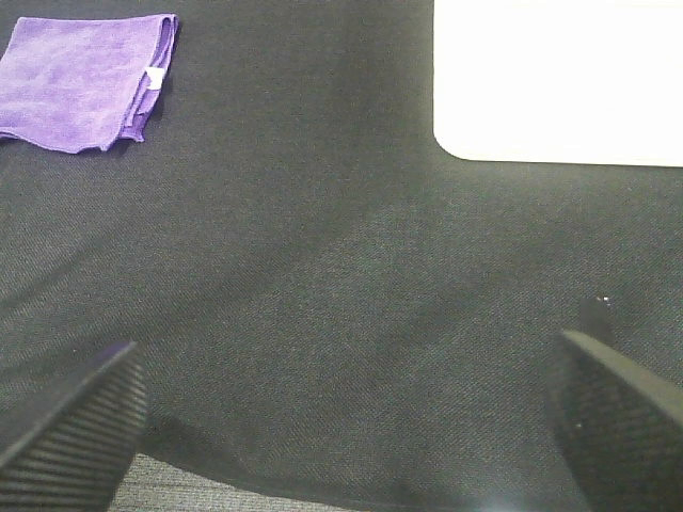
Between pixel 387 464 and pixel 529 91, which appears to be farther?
pixel 529 91

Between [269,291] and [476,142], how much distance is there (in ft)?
0.66

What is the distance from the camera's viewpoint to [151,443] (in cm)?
31.4

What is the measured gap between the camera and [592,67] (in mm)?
452

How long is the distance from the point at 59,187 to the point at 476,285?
32.6 centimetres

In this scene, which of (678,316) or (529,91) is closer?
(678,316)

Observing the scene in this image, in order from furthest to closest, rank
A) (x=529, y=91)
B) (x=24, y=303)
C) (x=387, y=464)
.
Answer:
(x=529, y=91) → (x=24, y=303) → (x=387, y=464)

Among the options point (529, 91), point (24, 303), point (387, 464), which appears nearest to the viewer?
point (387, 464)

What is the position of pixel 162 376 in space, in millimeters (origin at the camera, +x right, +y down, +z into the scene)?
(-112, 87, 337)

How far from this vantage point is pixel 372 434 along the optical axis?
1.030ft

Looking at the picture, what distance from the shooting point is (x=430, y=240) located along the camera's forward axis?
0.38 m

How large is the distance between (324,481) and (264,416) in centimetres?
5.1

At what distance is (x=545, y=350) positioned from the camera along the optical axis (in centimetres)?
33.9

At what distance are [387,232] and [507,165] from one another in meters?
0.11

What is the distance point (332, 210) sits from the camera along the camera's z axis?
0.40 meters

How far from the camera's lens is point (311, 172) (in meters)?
0.42

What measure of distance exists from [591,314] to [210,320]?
250mm

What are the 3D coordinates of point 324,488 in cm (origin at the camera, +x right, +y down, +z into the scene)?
(-0.9, 13.9, 29.9)

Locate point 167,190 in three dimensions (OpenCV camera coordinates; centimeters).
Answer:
(-13.6, -3.7, 41.6)

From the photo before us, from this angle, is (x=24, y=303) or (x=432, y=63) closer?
(x=24, y=303)

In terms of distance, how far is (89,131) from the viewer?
1.468 ft

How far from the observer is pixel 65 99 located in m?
0.47

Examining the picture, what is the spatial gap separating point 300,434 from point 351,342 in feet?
0.21
